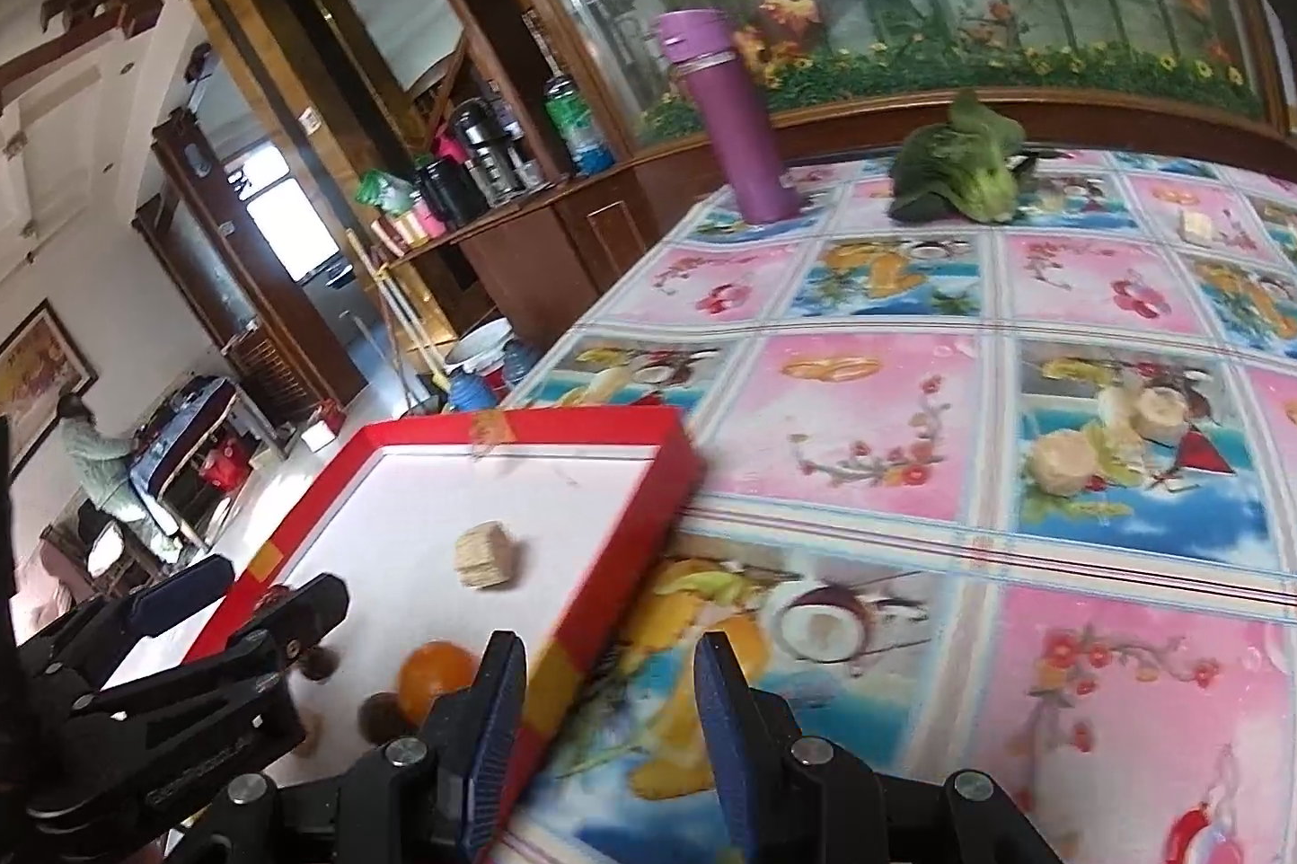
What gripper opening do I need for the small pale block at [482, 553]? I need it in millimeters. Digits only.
27
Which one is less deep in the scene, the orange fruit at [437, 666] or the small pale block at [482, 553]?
orange fruit
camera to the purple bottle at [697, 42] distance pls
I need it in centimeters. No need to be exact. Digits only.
34
